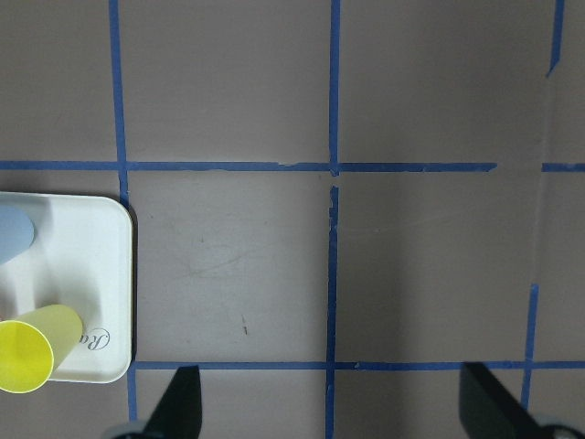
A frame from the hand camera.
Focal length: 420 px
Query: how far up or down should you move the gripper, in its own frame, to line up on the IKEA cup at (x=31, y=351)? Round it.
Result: Down: 12cm
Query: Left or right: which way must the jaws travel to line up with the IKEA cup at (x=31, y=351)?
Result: Left
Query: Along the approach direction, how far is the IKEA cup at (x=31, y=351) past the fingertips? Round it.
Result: 30cm
